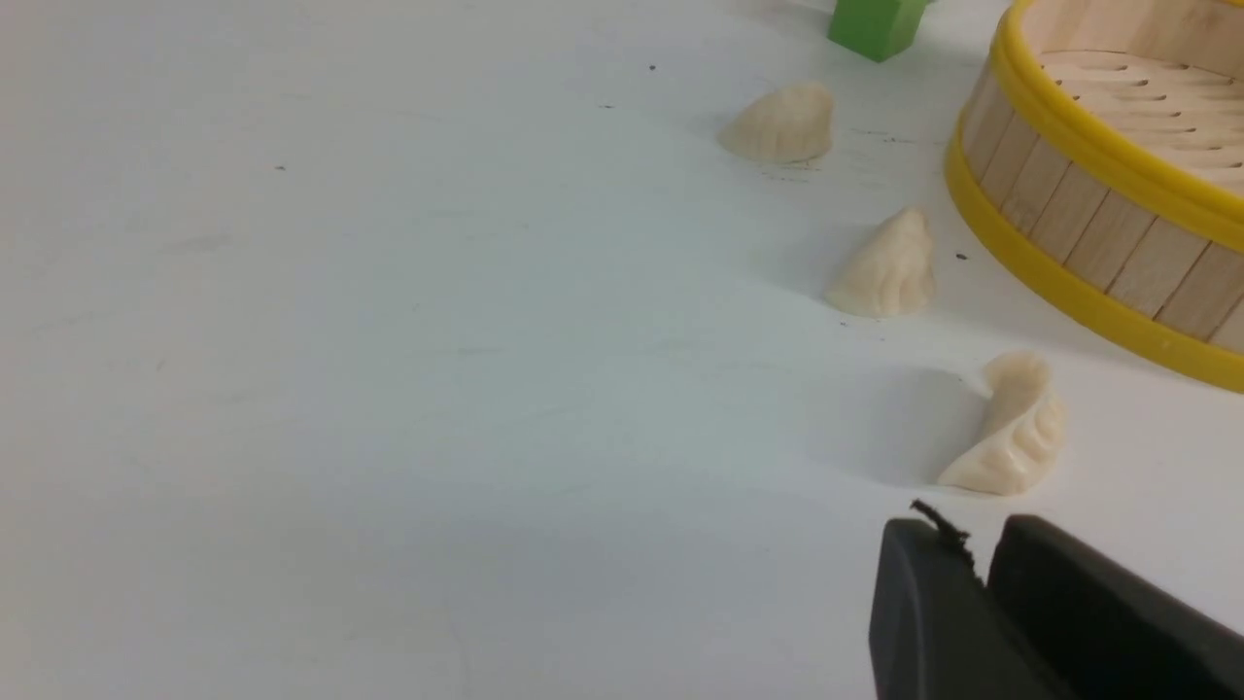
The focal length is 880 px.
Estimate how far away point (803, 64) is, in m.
0.454
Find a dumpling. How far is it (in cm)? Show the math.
Position in the image: (775, 132)
Endpoints: (718, 138), (831, 116)
Size in pixels = sqrt((831 - 718)^2 + (138 - 116)^2) = 115 px
Actual size ≈ 5.0 cm
Depth = focal length * actual size / size in pixels = 880 * 5.0 / 115 = 38.3 cm
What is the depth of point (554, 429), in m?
0.262
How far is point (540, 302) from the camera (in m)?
0.301
